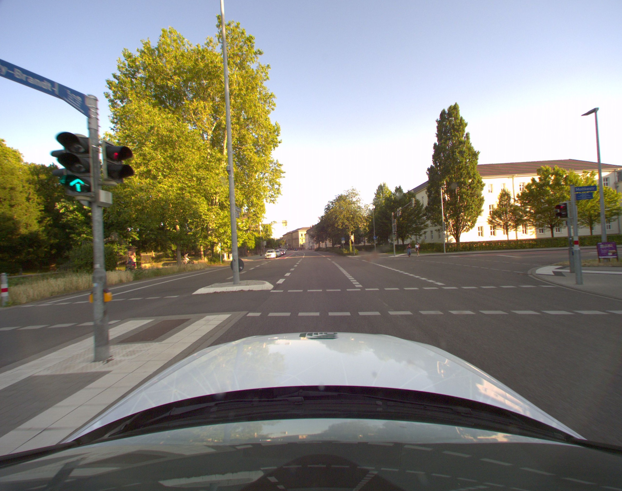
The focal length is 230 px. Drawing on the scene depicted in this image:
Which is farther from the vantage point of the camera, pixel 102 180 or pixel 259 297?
pixel 259 297

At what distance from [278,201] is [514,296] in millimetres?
32161

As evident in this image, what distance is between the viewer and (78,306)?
25.6 feet

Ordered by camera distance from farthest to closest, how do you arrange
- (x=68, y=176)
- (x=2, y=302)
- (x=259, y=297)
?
(x=2, y=302), (x=259, y=297), (x=68, y=176)

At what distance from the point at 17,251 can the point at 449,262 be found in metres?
43.1

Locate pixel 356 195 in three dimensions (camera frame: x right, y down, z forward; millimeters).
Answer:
(6490, -7486, 36536)

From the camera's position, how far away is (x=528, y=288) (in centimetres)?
778

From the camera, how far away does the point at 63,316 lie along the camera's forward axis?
254 inches

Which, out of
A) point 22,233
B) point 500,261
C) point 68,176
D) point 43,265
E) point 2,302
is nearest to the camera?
point 68,176

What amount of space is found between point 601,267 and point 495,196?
40.1 metres

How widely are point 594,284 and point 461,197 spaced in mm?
29025

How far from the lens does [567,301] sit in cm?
604

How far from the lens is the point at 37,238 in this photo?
23.9 metres

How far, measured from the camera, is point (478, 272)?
1196 centimetres

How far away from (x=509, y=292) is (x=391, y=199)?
35539 mm

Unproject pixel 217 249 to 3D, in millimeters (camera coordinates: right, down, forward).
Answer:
(-13055, 756, 30912)

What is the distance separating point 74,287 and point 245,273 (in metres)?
8.17

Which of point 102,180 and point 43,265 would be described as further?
point 43,265

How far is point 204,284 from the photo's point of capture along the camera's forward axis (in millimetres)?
11239

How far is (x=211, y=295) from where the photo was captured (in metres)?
8.19

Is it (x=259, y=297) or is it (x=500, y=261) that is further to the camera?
(x=500, y=261)

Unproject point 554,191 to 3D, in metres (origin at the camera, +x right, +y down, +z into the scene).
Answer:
(33.27, -7.16, 32.37)

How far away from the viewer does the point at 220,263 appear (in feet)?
99.5
